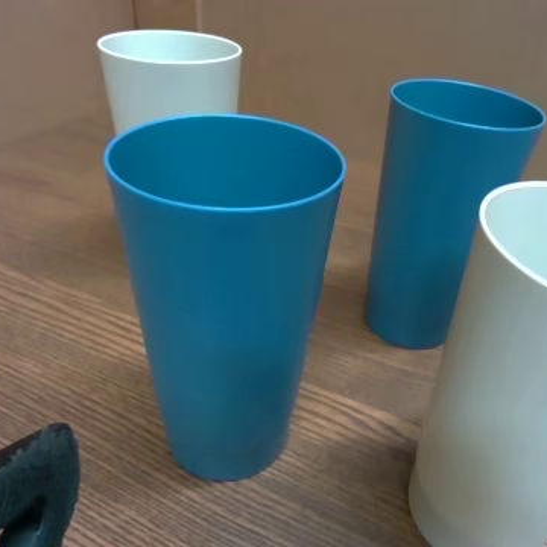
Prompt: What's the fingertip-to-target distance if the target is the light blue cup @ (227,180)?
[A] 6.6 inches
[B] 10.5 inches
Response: A

